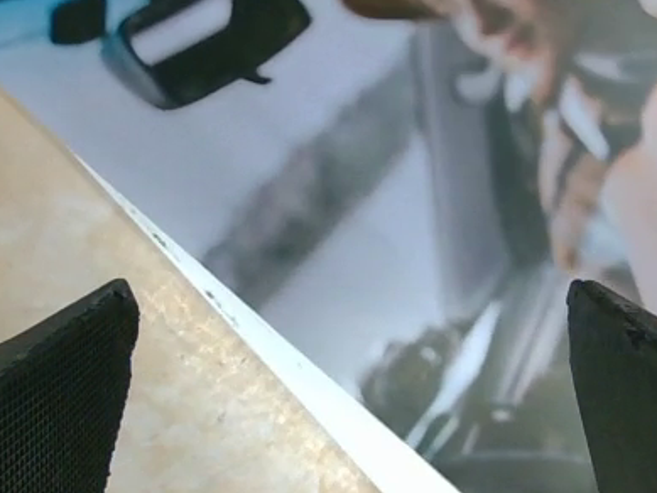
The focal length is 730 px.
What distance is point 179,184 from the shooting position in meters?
0.230

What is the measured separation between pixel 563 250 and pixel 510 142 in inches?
1.49

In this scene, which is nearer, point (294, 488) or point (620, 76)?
point (620, 76)

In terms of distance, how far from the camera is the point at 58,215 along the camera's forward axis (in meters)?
0.236

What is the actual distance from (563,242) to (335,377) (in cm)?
8.3

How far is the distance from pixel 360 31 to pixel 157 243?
0.304 ft

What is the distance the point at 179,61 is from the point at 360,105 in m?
0.056

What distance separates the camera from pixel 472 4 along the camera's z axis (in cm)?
21.4

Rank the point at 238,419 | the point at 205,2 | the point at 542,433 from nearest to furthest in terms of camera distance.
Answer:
1. the point at 205,2
2. the point at 542,433
3. the point at 238,419

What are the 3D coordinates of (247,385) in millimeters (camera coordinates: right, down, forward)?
(-27, 47, 253)

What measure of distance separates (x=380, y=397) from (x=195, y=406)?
66mm

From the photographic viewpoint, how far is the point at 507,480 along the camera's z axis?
23.9 cm

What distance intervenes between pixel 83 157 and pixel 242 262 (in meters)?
0.060

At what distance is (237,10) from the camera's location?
21.3cm

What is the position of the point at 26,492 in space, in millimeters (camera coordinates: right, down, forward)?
(-41, 33, 102)

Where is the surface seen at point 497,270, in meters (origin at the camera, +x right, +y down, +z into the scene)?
(0.053, 0.007, 0.229)

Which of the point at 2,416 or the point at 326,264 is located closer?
the point at 2,416

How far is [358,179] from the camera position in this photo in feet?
0.742

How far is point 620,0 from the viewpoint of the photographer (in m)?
0.214

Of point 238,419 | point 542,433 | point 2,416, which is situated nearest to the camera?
point 2,416

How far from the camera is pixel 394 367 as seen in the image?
23.7 cm

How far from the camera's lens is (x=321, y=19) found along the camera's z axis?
0.214 meters

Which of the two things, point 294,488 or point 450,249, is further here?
point 294,488
